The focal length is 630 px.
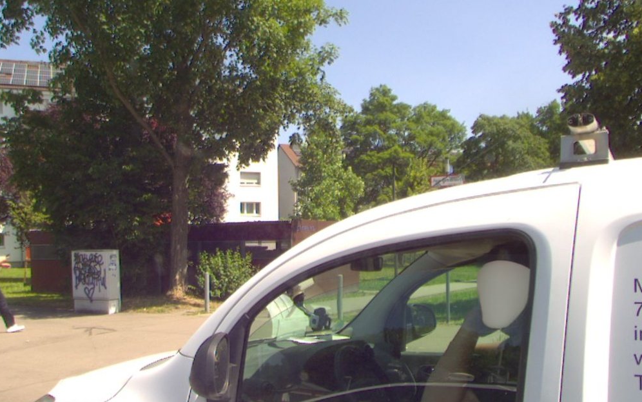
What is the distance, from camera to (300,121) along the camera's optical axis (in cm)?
1961

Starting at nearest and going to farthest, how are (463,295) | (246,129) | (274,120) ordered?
1. (463,295)
2. (246,129)
3. (274,120)

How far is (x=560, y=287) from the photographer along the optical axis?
161 centimetres

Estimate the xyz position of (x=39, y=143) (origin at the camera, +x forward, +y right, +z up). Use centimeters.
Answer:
(1566, -720, 143)

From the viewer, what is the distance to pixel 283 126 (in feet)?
58.0

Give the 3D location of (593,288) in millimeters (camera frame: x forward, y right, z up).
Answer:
(1585, 645, -205)

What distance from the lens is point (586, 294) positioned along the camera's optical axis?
5.17 feet

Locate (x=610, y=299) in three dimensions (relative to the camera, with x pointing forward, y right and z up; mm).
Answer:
(1568, 677, -227)

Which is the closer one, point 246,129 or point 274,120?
point 246,129

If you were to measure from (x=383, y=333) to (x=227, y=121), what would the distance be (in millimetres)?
12820

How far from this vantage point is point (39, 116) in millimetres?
16011

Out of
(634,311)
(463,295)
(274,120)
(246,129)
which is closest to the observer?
(634,311)

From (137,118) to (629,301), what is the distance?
14.9 metres

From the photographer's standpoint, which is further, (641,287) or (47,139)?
(47,139)

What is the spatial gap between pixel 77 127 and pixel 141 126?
1.96 meters

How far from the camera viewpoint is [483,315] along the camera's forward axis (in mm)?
1925

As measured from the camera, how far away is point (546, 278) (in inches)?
65.0

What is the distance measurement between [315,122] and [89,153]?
22.1 ft

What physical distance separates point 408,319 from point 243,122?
13196 millimetres

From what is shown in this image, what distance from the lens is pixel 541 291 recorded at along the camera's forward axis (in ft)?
5.68

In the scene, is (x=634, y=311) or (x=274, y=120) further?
(x=274, y=120)

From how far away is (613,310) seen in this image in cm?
153

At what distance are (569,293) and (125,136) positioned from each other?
1482cm
